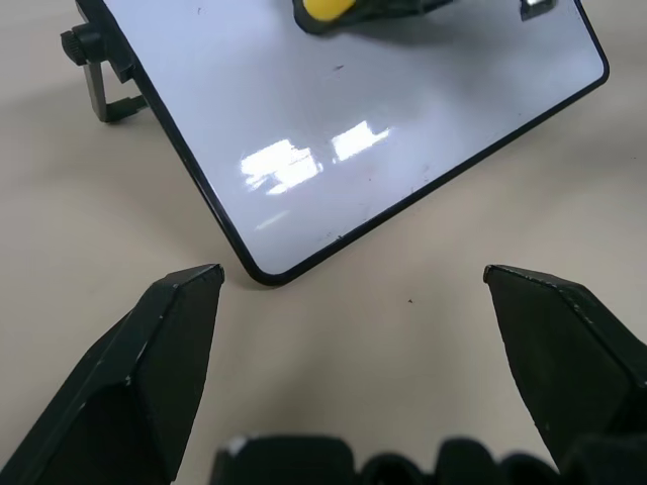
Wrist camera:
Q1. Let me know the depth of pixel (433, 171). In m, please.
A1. 0.206 metres

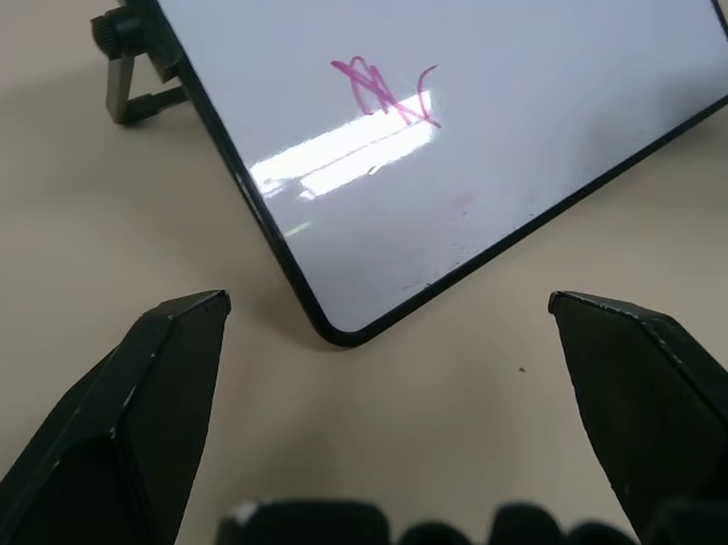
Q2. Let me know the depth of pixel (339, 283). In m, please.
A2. 0.164 metres

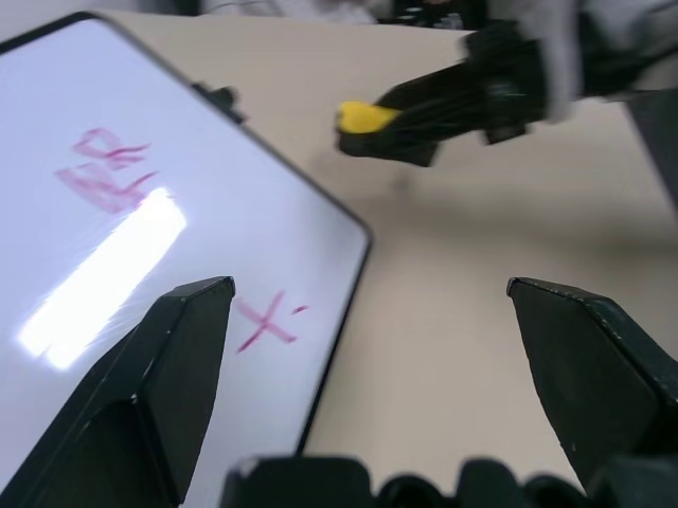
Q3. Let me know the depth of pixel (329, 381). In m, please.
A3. 0.208 metres

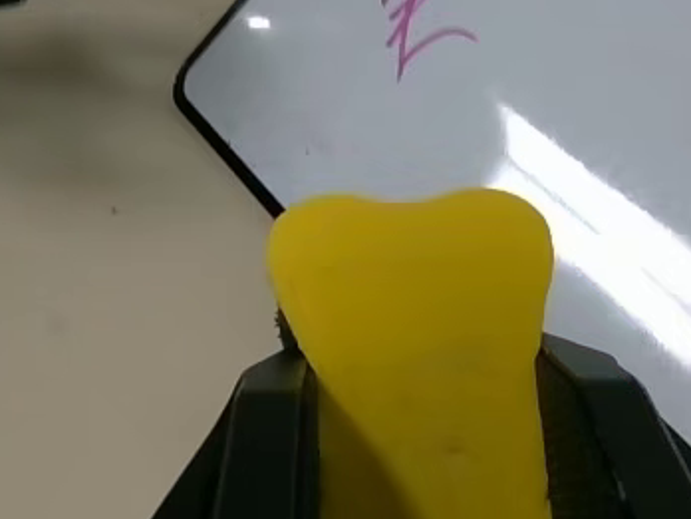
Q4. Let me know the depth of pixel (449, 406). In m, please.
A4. 0.089 metres

